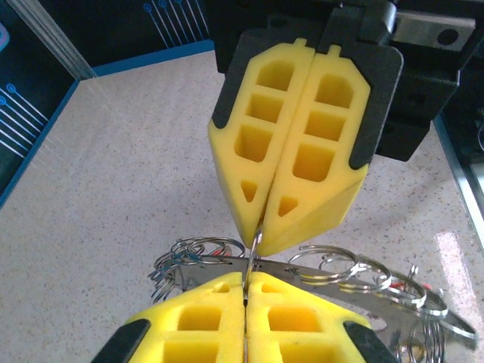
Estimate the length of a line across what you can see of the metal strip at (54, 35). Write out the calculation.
Physical size ~ 4.9 cm
Edge pixels: (44, 44), (60, 30)
Size in pixels = sqrt((60 - 44)**2 + (44 - 30)**2) = 21 px
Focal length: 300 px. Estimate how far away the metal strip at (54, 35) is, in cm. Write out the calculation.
Depth = focal length * physical size / size in pixels = 300 * 4.9 / 21 = 70.0 cm
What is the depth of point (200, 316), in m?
0.071
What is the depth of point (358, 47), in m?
0.090
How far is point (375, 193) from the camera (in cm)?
33.8
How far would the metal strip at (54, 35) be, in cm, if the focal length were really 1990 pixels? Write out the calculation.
Depth = focal length * physical size / size in pixels = 1990 * 4.9 / 21 = 464.3 cm
